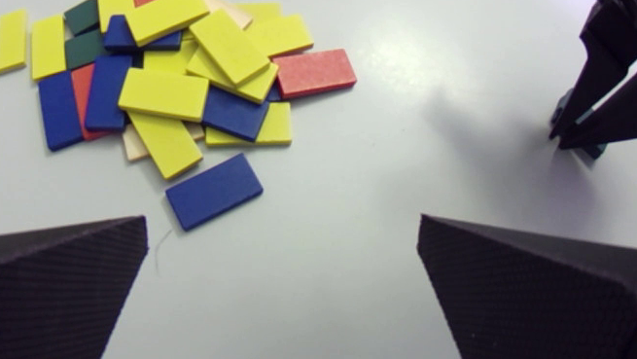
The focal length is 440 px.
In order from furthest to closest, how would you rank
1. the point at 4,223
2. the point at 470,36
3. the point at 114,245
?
the point at 470,36 → the point at 4,223 → the point at 114,245

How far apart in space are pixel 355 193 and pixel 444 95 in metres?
0.079

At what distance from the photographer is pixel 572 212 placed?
0.232m

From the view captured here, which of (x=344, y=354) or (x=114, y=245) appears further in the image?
(x=344, y=354)

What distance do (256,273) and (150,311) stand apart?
5.2 cm

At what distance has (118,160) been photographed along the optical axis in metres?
0.204

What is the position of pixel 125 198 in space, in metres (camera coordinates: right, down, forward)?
(-0.092, 0.011, 0.199)

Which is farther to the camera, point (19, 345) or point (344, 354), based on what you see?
point (344, 354)

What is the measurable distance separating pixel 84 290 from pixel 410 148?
0.600ft

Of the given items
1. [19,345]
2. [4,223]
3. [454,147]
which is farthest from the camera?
[454,147]

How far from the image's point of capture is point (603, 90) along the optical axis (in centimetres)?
19.2

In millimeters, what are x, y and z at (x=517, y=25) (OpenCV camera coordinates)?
(139, -100, 268)

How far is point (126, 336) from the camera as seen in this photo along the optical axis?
18.2 cm

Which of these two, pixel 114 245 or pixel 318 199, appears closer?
pixel 114 245

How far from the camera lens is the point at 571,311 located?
0.196ft

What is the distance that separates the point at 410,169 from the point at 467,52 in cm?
8.9

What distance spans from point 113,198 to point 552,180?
0.241m

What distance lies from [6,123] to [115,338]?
0.131 metres

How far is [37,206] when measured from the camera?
190 mm

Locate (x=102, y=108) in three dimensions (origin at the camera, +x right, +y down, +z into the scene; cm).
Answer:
(-10.7, -3.3, 19.9)

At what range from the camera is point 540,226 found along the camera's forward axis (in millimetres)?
227

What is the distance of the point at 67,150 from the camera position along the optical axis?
0.659 feet

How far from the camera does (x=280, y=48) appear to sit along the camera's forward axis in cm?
22.2
